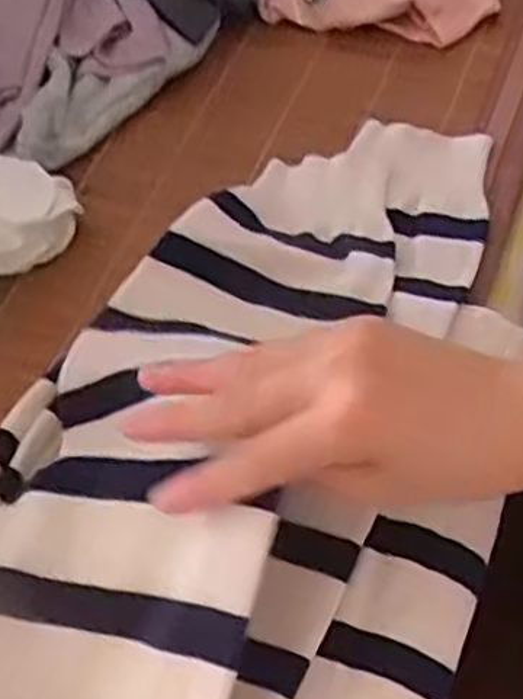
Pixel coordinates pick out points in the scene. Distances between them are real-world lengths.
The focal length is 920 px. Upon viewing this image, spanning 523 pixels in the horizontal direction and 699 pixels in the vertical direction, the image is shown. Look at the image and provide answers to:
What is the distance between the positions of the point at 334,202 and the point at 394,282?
0.209 ft

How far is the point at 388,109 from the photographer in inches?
21.52

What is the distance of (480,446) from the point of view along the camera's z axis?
32.7 cm

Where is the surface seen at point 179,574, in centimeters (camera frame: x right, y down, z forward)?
(-3.0, 8.5, 35.3)

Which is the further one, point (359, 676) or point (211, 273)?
point (211, 273)

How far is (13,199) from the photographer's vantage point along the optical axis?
51.5cm

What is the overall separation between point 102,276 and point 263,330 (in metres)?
0.125

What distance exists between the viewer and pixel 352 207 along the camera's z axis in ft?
1.645

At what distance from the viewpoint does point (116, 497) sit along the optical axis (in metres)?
0.377

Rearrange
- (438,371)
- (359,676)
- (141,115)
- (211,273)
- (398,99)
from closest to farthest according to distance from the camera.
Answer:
(438,371) → (359,676) → (211,273) → (398,99) → (141,115)

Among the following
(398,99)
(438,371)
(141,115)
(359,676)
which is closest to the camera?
(438,371)

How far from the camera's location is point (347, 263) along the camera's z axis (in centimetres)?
47.0

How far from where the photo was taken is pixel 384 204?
0.509 metres

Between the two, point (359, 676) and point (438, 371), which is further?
point (359, 676)

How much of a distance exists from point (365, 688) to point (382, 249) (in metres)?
0.224

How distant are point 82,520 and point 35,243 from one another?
199mm

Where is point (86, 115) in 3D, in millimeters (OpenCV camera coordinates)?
(-105, -143, 590)

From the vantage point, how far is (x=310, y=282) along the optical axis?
46.5cm

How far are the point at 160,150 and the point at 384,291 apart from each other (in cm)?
19.9

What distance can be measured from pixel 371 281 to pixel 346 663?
0.190m

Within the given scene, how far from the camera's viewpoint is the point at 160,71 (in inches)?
23.42

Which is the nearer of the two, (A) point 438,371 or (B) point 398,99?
(A) point 438,371

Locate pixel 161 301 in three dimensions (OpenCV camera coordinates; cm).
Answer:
(-4.6, -2.3, 45.5)
